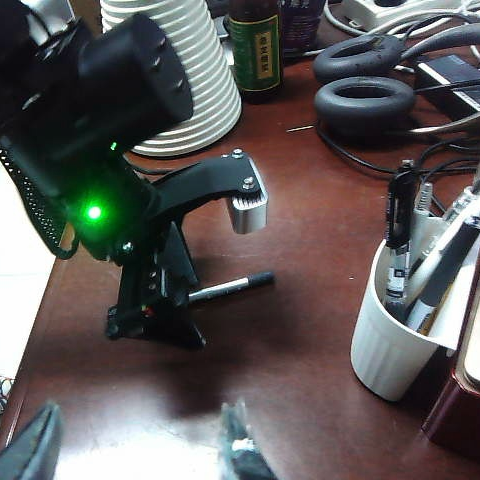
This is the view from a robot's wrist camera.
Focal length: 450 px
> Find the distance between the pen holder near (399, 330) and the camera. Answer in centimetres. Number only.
25.1
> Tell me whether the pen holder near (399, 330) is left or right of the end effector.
right
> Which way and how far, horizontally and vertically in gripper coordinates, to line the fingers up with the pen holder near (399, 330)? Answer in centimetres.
12.7 right, 9.3 down
